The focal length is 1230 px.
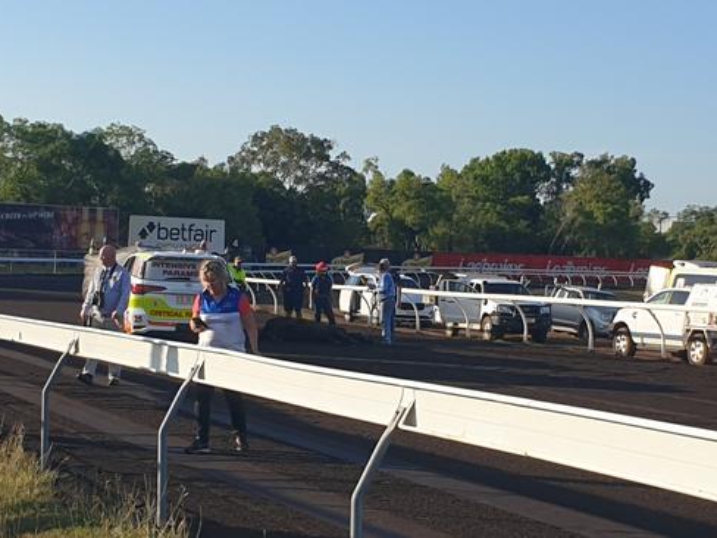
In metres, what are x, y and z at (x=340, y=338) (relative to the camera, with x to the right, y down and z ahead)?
(-0.37, 1.42, 24.87)

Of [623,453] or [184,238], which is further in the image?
[184,238]

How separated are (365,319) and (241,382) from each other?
86.6 feet

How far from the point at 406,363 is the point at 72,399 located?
740 cm

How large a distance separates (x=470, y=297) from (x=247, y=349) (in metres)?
16.7

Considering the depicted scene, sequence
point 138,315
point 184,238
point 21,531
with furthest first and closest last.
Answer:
point 184,238 → point 138,315 → point 21,531

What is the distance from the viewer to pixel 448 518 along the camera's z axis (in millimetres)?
8531

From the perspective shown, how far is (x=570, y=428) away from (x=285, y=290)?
25844 millimetres

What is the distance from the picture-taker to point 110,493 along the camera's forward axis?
9.00 m

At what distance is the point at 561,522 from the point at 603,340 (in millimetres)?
21661

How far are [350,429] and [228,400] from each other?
2274 mm

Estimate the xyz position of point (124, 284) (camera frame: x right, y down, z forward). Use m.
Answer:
(-2.99, 0.20, 15.70)

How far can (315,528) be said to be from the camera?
807 centimetres

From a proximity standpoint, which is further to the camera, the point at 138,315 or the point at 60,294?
the point at 60,294

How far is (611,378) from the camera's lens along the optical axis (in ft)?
62.3

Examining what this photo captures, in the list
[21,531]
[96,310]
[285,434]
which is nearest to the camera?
[21,531]

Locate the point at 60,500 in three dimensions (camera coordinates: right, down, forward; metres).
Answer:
(-2.07, 1.61, 8.55)

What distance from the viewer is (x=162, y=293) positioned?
20451mm

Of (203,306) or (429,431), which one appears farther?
(203,306)

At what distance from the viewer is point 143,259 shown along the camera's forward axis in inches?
813

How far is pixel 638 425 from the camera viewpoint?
4752 mm

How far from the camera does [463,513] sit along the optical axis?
8.68 metres

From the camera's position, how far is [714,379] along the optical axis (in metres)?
19.3
